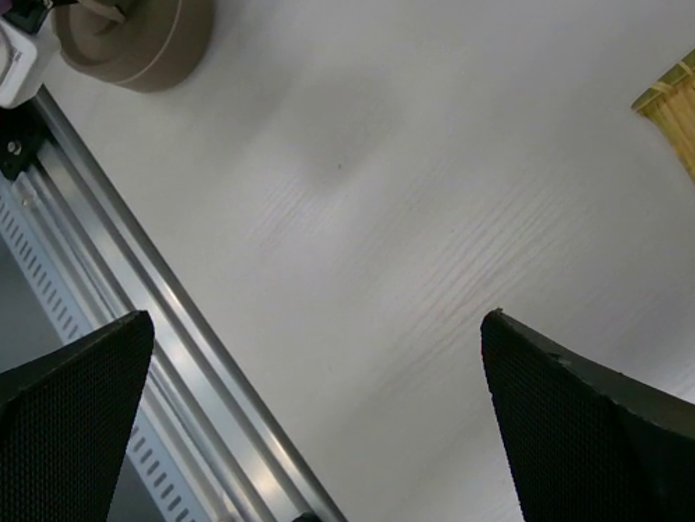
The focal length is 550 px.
- Which is the far one, point <246, 366> or point <596, 511>?
- point <246, 366>
- Give me the depth of point <378, 337>. Measure in millimetres. Roughly is fine.
- approximately 346 mm
- Which has the larger distance to the camera, point <193, 418> or point <50, 52>?
- point <193, 418>
- Q: distance between point <378, 337> and point <50, 52> in millimetres? Roughly is fine.
- approximately 240 mm
- What's the as-the-crow-flies distance from point <596, 511> to point <246, 366> in millimetres? Roughly is fine.
- approximately 324 mm
- Okay, point <165, 9> versus point <500, 131>: which one's closer to the camera?
- point <500, 131>
